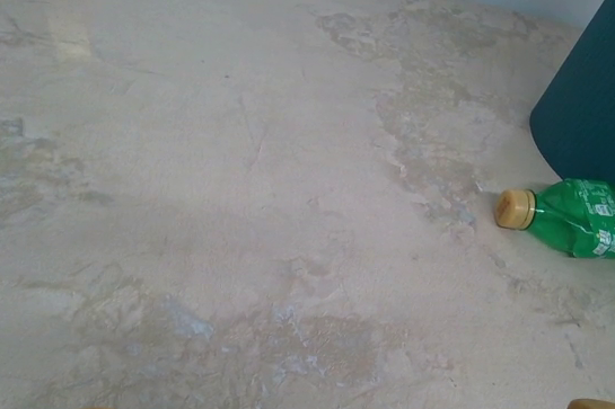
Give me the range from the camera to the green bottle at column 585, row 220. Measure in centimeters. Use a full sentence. From where the picture was taken, the green bottle at column 585, row 220 is about 33.3cm away.
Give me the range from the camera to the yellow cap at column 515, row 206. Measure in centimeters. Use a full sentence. From where the picture was taken, the yellow cap at column 515, row 206 is about 33.4cm away.
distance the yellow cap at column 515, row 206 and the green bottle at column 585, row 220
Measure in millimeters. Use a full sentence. The yellow cap at column 515, row 206 and the green bottle at column 585, row 220 sit about 54mm from each other.
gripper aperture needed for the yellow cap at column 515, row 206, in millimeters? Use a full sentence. Edge to edge, the yellow cap at column 515, row 206 spans 30mm.
